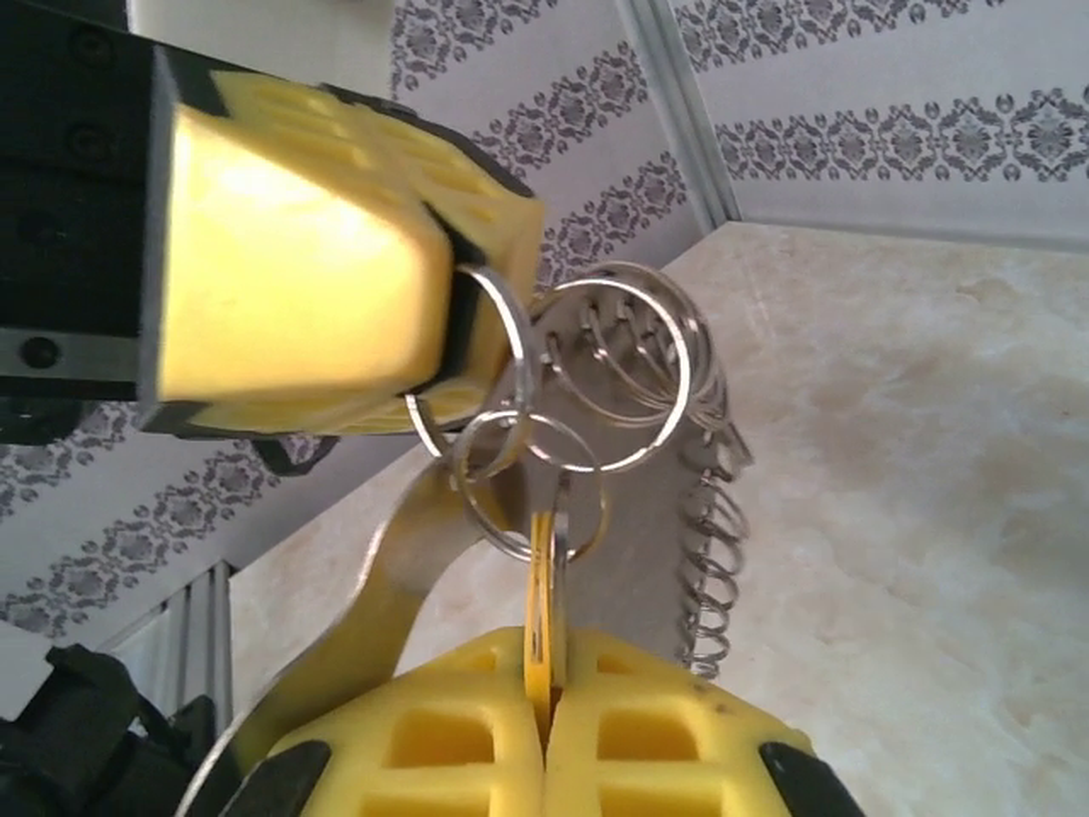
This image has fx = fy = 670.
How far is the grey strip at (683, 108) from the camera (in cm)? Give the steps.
Real size ≈ 4.6 cm
Edges: (663, 116), (701, 102)
Size in the image = √((701 - 663)² + (116 - 102)²) = 40 px
Distance from the camera = focal length × real size / size in the image = 670 × 4.6 / 40 = 77.0 cm
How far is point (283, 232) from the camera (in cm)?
7.2
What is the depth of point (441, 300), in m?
0.071
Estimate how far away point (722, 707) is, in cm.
6.9
